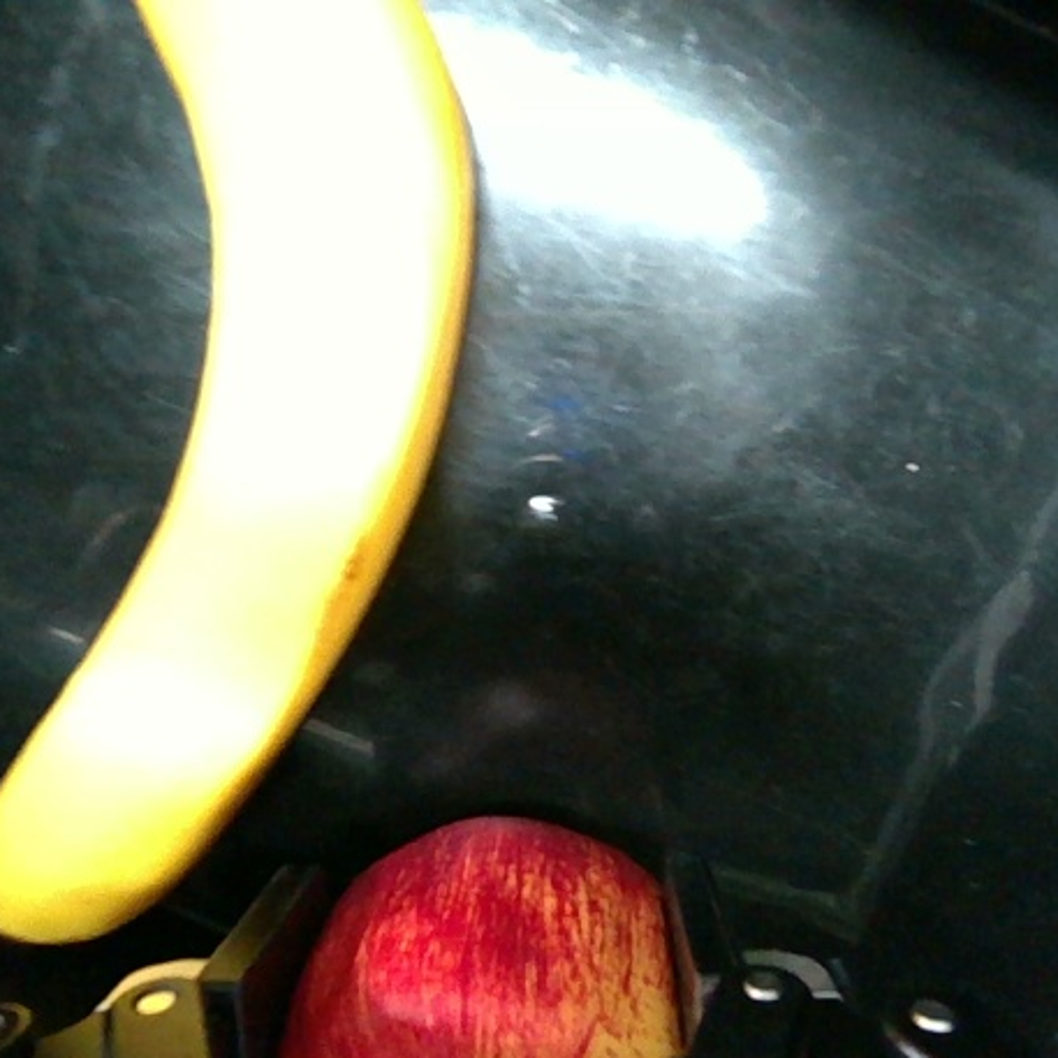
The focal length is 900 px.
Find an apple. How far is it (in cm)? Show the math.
Pixel: (489, 971)
Endpoints: (309, 964), (672, 964)
Size in pixels = 672 − 309 = 363 px
Actual size ≈ 5.1 cm
Distance from the camera = focal length × actual size ÷ size in pixels = 900 × 5.1 ÷ 363 = 12.6 cm
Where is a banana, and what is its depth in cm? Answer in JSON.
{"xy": [320, 105], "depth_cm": 11.9}
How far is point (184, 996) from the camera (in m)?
0.110
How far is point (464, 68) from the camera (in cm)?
14.9
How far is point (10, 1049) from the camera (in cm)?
9.9
